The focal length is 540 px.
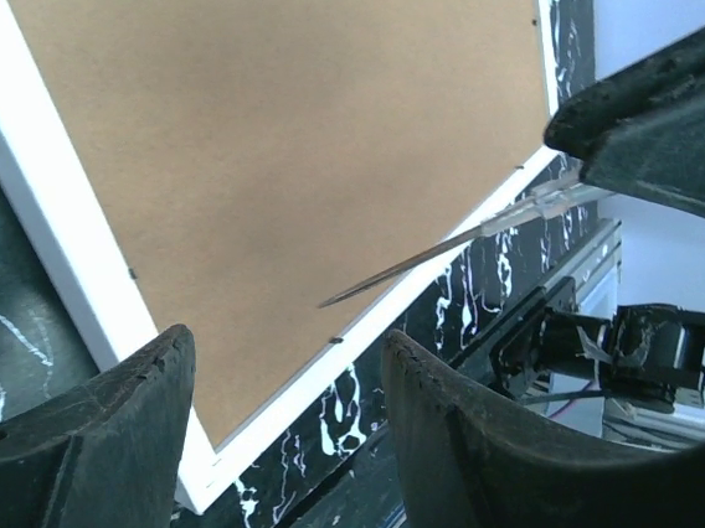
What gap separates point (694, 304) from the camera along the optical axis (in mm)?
755

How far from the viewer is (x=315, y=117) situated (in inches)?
10.36

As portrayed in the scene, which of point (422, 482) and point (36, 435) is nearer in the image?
point (36, 435)

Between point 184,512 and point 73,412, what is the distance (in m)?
0.189

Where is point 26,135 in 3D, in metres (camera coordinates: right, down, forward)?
(-0.100, -0.040, 0.155)

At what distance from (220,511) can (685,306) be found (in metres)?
0.719

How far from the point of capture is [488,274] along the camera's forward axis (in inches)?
18.67

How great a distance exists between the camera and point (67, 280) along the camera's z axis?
0.174 m

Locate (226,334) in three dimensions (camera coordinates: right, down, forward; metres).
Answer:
(-0.055, 0.030, 0.227)

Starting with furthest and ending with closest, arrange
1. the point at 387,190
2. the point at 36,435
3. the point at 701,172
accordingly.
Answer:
the point at 387,190, the point at 701,172, the point at 36,435

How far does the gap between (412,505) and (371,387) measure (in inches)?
9.56

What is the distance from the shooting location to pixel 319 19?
260 millimetres

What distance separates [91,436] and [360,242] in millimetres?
233

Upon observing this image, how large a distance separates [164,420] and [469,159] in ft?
1.056

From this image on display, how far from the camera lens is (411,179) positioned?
333mm

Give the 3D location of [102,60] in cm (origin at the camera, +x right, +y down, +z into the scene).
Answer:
(-8.6, -7.0, 17.5)

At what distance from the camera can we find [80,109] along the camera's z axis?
0.170m

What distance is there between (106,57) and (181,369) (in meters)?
0.118

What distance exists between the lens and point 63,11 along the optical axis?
0.536 ft

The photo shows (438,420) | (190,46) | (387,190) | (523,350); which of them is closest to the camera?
(438,420)

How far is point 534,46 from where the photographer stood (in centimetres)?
45.7

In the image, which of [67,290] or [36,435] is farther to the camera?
[67,290]

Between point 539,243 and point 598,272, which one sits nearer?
point 539,243
